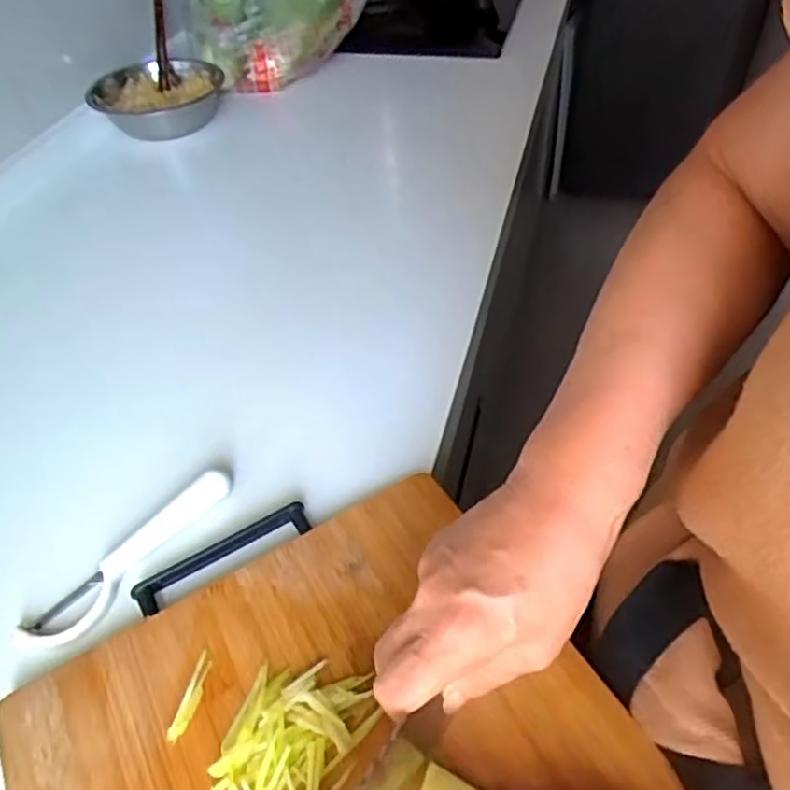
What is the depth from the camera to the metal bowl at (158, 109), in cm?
92.2
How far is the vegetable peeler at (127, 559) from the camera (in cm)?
43.5
